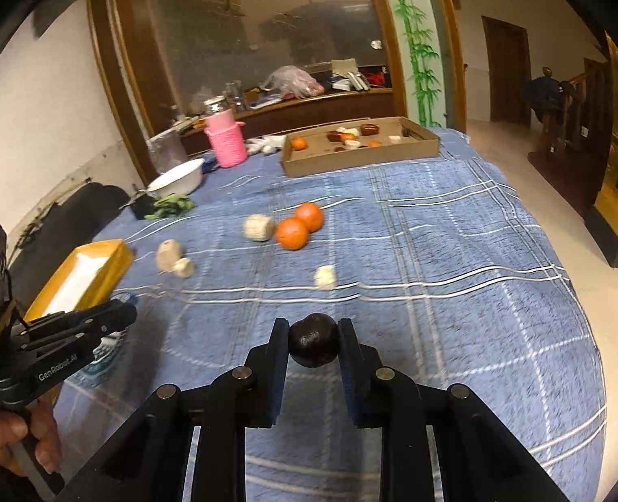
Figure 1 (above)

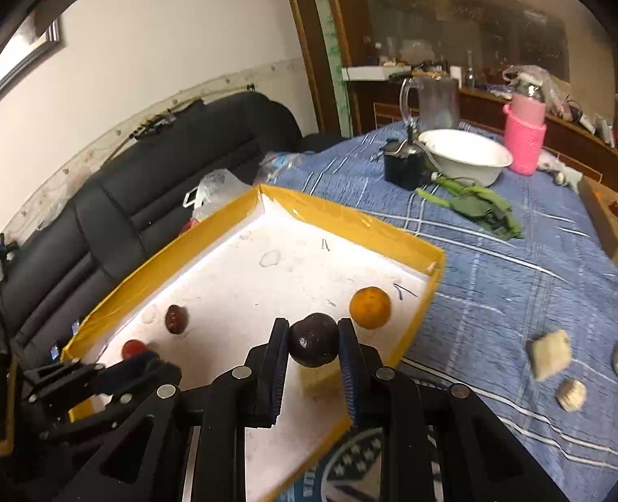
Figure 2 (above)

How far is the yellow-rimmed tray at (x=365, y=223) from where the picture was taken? 22.5 cm.
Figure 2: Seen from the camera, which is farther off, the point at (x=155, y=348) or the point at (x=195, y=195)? The point at (x=195, y=195).
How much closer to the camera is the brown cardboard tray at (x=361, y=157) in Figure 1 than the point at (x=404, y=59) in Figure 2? 41.1 cm.
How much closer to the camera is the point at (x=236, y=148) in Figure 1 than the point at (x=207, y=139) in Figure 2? 31.4 cm.
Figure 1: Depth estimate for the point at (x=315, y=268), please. 25.1 cm.
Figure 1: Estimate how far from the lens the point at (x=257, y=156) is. 60.1 cm.
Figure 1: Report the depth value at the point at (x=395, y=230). 26.3 cm.
